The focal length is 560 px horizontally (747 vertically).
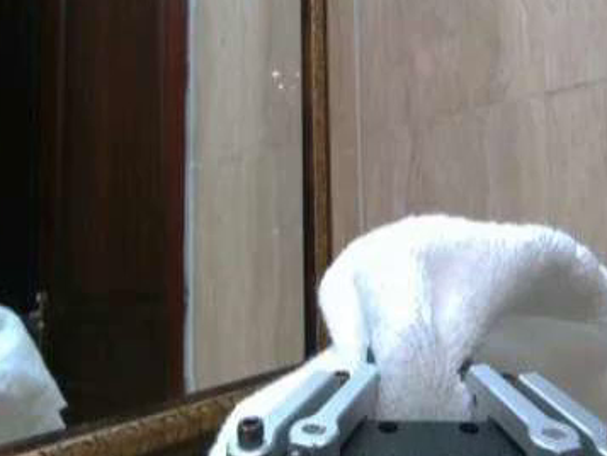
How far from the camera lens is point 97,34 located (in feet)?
4.559

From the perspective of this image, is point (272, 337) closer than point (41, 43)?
Yes

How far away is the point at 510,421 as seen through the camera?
0.479 ft

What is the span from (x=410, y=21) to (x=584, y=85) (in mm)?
270

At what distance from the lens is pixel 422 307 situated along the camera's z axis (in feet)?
0.619

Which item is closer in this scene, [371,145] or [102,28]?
[371,145]

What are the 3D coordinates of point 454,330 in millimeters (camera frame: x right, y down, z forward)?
(52, 27, 187)

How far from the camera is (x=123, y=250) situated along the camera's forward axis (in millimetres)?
1271

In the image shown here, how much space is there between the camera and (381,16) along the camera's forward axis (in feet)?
2.734

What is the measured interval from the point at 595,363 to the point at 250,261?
30.56 inches

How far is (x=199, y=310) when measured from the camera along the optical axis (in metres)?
1.015

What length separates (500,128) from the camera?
2.297 feet

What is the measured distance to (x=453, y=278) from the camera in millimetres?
198

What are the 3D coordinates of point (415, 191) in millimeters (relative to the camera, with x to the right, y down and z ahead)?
(159, -39, 773)

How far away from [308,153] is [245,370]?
1.116ft

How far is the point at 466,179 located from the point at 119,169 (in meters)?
0.849

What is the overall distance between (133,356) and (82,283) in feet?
0.730

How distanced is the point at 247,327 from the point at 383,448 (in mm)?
815

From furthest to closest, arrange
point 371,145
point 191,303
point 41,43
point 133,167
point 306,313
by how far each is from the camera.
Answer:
point 41,43 > point 133,167 > point 191,303 > point 371,145 > point 306,313

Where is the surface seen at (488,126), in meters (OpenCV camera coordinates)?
(0.248, -0.102, 0.711)

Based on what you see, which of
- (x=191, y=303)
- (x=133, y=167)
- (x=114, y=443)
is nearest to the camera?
(x=114, y=443)

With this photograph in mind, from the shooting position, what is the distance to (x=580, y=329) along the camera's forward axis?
0.689 feet

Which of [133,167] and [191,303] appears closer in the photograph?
[191,303]
